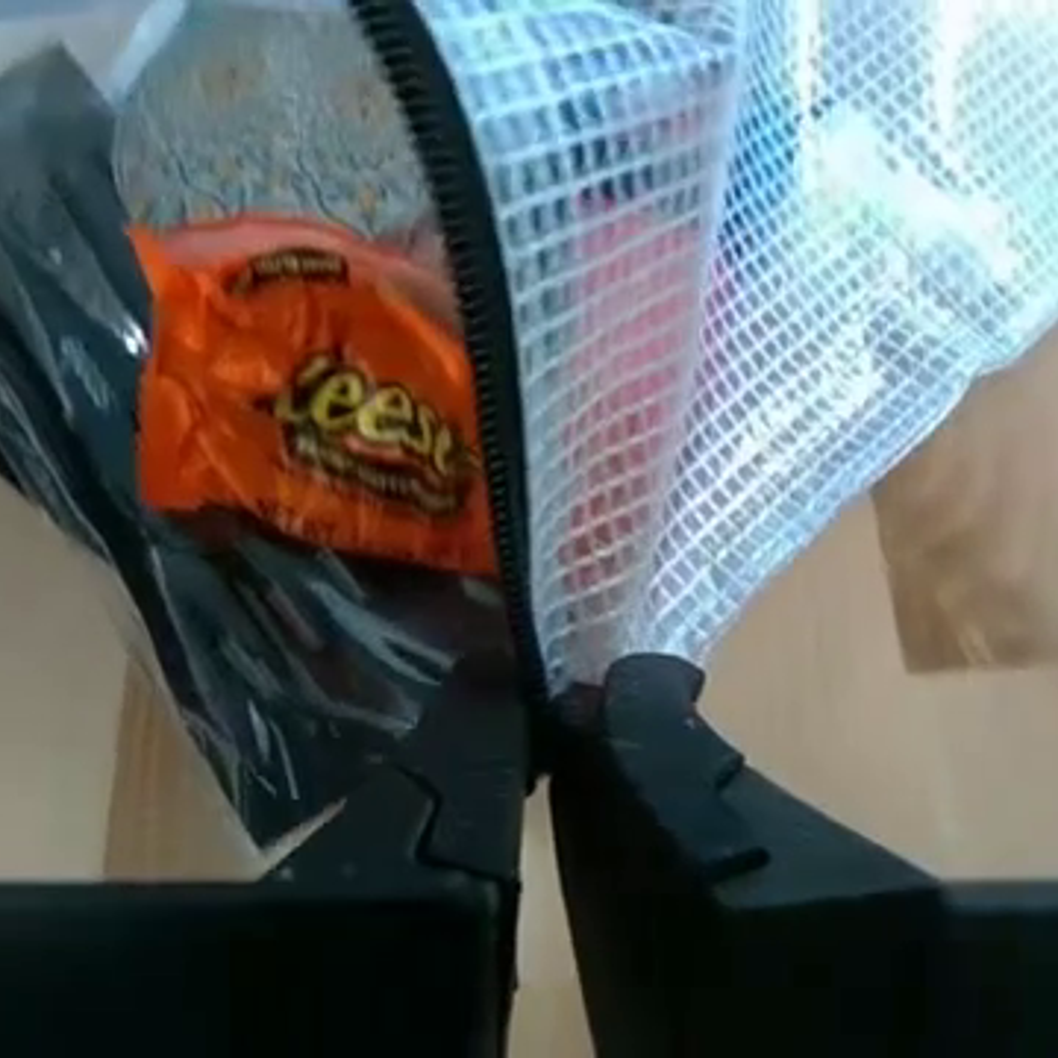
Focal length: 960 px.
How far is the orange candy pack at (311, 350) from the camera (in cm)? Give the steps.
Real size ≈ 4.5 cm
Edges: (310, 223), (314, 541)
Apparent size = √((314 - 310)² + (541 - 223)²) = 318 px
Depth = focal length × real size / apparent size = 960 × 4.5 / 318 = 13.6 cm
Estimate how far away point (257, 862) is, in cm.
16.4
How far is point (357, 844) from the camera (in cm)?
6.2
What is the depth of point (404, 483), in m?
0.136
